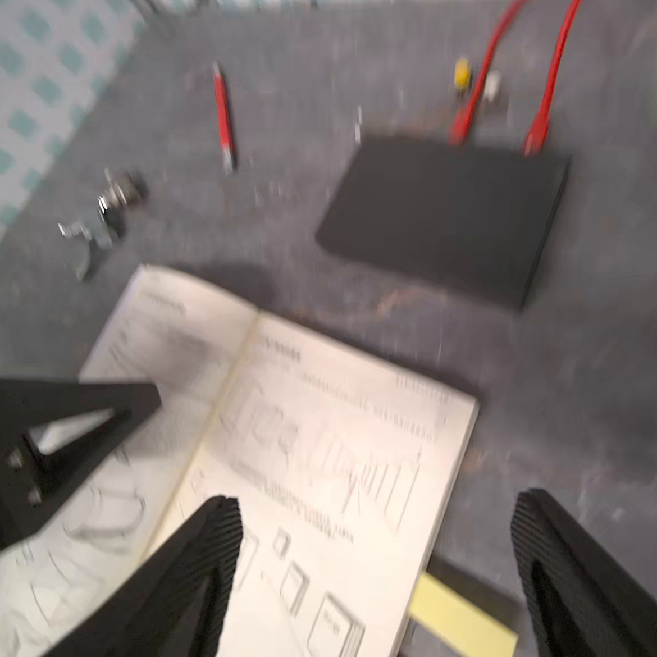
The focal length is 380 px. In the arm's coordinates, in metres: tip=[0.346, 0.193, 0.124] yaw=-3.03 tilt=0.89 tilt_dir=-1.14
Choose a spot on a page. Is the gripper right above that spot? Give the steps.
Page: at (333, 445)
Spot straight below the gripper: (466, 492)
Error right in the image ≈ -0.082 m
Error up in the image ≈ 0.025 m
Image right, in the arm's axes = (cos(yaw), sin(yaw)) = (cos(-3.03), sin(-3.03)) = (-0.994, -0.111)
Image up, in the arm's axes = (-sin(yaw), cos(yaw)) = (0.111, -0.994)
Move = error right × image right + error up × image up = -0.082 × (-0.994, -0.111) + 0.025 × (0.111, -0.994) = (0.084, -0.016) m
Goal = tip + move = (0.346, 0.193) + (0.084, -0.016) = (0.430, 0.177) m
Distance to move = √(0.084² + (-0.016)²) = 0.086 m
Lined up (within 0.02 m)? 0.086 ≥ 0.02, so no
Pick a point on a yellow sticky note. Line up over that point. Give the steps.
Yellow sticky note: at (442, 611)
Spot straight below the gripper: (466, 492)
Error right in the image ≈ -0.014 m
Error up in the image ≈ -0.052 m
Image right, in the arm's axes = (cos(yaw), sin(yaw)) = (cos(-3.03), sin(-3.03)) = (-0.994, -0.111)
Image up, in the arm's axes = (-sin(yaw), cos(yaw)) = (0.111, -0.994)
Move = error right × image right + error up × image up = -0.014 × (-0.994, -0.111) + (-0.052) × (0.111, -0.994) = (0.008, 0.053) m
Goal = tip + move = (0.346, 0.193) + (0.008, 0.053) = (0.354, 0.246) m
Distance to move = √(0.008² + 0.053²) = 0.054 m
Lined up to begin with (within 0.02 m)? 0.054 ≥ 0.02, so no
